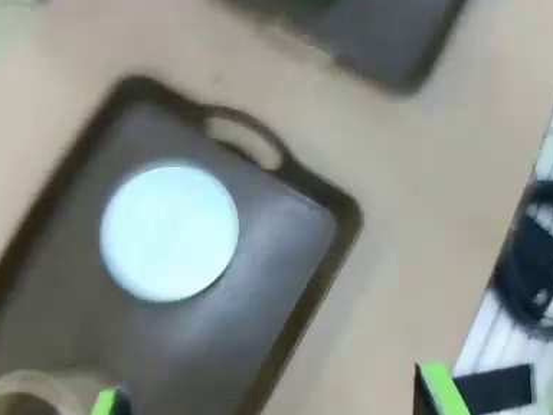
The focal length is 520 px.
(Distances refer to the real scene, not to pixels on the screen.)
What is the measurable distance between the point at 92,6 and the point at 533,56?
1.759ft

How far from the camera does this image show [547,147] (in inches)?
28.41

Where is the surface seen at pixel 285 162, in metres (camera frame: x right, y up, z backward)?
(0.009, 0.044, -0.510)

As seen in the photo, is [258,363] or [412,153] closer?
[258,363]

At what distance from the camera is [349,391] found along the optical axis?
48.6cm

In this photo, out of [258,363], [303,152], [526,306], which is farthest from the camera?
[526,306]

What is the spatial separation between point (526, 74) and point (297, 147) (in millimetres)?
305

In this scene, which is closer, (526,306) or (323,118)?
(323,118)

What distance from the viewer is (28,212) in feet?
1.536

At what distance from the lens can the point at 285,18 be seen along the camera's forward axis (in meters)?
0.557

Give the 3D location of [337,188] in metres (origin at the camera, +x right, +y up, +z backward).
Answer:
(0.059, 0.019, -0.502)

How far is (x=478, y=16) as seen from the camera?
0.587 meters

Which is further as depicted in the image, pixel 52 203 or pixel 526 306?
pixel 526 306

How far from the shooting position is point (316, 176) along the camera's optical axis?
0.502m

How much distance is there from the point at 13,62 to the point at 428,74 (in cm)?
46.8

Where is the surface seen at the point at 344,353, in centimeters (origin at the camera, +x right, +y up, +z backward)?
(6.5, -14.3, -49.3)

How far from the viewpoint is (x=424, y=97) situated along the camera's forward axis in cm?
55.6

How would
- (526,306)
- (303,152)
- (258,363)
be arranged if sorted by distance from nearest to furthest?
(258,363)
(303,152)
(526,306)

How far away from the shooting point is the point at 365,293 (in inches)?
19.96

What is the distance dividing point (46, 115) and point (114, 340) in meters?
0.243

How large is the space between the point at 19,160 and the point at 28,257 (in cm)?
10.2

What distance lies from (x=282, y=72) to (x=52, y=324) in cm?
35.0

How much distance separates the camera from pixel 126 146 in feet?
1.684
